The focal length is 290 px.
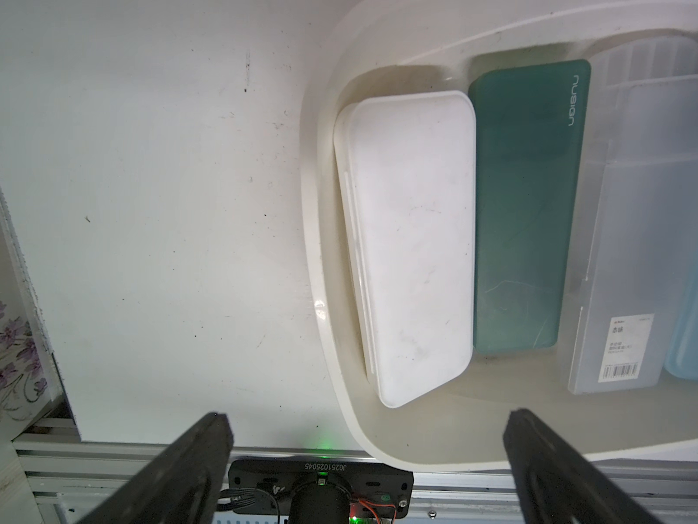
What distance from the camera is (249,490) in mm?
325

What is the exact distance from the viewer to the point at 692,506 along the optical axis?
1.080 feet

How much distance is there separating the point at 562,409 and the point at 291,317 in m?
0.24

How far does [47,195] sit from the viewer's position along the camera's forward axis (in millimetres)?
239

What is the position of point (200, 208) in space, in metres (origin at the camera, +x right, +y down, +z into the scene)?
(-0.114, -0.039, 0.237)

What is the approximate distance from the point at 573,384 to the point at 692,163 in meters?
0.17

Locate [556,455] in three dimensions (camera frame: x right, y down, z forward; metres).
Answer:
(0.052, 0.045, 0.069)

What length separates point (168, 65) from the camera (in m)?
0.20

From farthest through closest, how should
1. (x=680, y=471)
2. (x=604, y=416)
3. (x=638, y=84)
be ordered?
(x=680, y=471)
(x=604, y=416)
(x=638, y=84)

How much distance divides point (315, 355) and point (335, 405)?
60 millimetres

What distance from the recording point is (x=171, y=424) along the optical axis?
31.4 cm

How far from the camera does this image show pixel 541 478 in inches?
2.99

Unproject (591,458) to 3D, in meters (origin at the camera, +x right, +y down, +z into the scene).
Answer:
(0.180, 0.136, 0.204)

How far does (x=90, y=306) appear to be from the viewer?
27.1 centimetres

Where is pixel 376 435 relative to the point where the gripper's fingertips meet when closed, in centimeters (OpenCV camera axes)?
(1.3, 6.8, 11.8)

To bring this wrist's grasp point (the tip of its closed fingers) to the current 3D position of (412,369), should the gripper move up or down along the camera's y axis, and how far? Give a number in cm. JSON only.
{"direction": "down", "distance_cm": 2.6}

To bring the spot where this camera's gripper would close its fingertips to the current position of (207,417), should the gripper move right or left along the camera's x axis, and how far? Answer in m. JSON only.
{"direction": "left", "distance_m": 0.050}

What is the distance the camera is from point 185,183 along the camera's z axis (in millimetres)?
231

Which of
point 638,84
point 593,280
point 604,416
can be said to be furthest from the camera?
point 604,416

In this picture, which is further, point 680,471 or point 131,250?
point 680,471

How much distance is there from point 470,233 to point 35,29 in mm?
310

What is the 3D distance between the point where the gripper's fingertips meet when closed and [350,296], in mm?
126

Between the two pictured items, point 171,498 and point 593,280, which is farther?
point 593,280

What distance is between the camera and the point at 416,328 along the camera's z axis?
0.21 m

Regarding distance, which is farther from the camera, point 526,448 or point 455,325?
point 455,325

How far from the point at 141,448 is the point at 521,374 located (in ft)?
1.27

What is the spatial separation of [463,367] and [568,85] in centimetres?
20.3
